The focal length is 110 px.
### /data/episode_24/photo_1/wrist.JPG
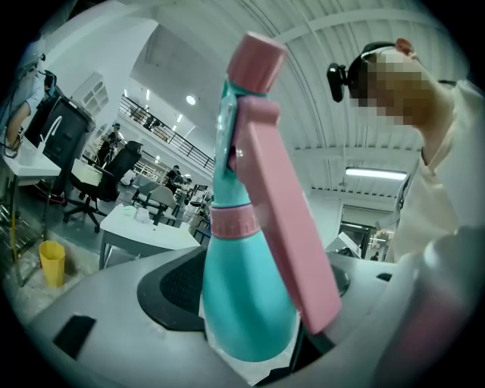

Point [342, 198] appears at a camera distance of 2.87 m.
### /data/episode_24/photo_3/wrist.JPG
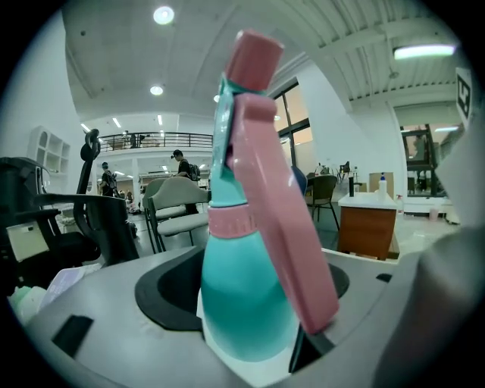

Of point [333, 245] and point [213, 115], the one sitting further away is point [213, 115].
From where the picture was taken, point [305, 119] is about 3.31 m away.
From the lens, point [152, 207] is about 0.64 m away.
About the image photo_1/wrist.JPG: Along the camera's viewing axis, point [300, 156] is 2.17 m out.
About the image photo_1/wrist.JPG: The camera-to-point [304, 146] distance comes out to 2.07 m.
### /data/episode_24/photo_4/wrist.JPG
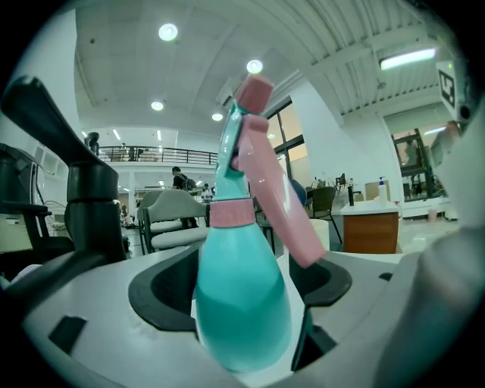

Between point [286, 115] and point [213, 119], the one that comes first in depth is point [286, 115].
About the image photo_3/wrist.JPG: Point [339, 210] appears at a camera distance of 2.21 m.
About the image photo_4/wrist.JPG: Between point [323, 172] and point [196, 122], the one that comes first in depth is point [323, 172].
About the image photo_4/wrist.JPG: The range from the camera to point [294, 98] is 3.25 m.
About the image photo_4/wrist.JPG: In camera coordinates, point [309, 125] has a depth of 3.03 m.
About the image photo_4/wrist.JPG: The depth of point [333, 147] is 2.58 m.
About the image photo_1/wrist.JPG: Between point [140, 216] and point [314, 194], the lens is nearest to point [140, 216].
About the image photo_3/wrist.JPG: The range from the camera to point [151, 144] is 4.29 m.
